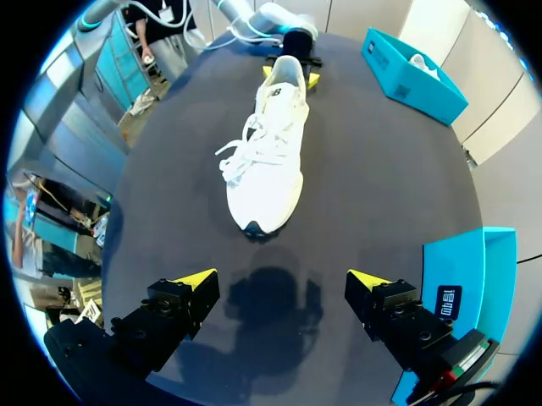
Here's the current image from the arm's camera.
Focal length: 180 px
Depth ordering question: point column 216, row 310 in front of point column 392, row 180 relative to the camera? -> Yep
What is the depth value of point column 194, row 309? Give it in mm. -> 73
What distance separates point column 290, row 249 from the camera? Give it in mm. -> 249
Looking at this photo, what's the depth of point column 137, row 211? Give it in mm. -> 256
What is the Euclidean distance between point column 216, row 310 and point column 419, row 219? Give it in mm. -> 385
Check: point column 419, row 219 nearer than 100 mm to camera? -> Nope
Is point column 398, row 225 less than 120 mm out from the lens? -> Nope
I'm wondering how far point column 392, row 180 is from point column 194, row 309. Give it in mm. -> 349
